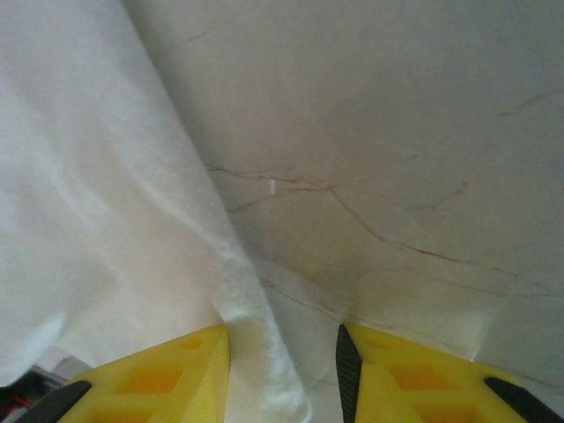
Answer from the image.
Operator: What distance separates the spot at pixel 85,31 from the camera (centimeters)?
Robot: About 7.1 centimeters
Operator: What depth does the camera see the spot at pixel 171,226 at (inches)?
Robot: About 3.6 inches
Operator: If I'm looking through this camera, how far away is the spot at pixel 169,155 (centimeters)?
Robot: About 8.1 centimeters
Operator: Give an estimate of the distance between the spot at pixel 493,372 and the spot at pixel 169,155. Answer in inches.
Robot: About 3.2 inches
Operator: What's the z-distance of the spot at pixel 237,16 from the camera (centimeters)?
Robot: About 5.7 centimeters
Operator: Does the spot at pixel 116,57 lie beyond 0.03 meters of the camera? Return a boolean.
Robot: True
